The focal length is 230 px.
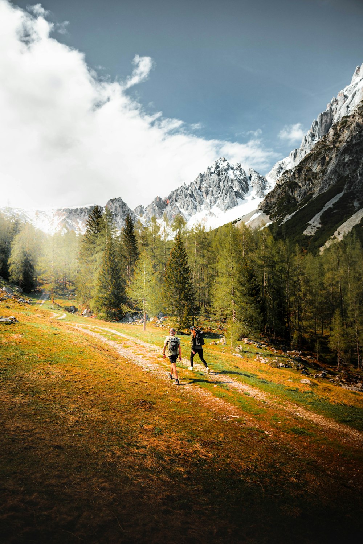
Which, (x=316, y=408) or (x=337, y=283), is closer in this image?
(x=316, y=408)

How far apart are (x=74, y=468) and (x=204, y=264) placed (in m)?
51.1

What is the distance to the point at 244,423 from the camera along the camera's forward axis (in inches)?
336

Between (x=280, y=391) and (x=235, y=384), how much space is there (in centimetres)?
276

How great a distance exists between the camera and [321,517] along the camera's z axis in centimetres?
458

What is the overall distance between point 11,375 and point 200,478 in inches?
328

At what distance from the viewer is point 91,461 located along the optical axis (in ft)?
16.7

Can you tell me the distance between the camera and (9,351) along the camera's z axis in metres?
11.7

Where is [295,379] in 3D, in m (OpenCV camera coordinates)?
(9.82, 9.32, 19.61)

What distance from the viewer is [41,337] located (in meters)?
15.6

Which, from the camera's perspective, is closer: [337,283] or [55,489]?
[55,489]

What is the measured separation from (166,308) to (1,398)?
32958mm

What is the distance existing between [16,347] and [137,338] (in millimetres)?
13403

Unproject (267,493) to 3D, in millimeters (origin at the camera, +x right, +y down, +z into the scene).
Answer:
(1911, 4905, 5035)

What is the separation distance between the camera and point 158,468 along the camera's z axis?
5.32 metres

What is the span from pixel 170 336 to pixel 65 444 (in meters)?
7.34

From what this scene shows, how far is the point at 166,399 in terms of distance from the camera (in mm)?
9727

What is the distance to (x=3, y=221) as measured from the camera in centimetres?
6950

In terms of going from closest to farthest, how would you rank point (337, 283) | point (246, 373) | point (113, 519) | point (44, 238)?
point (113, 519)
point (246, 373)
point (337, 283)
point (44, 238)

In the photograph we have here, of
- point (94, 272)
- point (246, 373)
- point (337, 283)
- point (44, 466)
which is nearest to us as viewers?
point (44, 466)

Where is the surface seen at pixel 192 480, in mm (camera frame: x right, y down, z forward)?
(249, 4706, 5117)

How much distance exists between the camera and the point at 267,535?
3.99 m
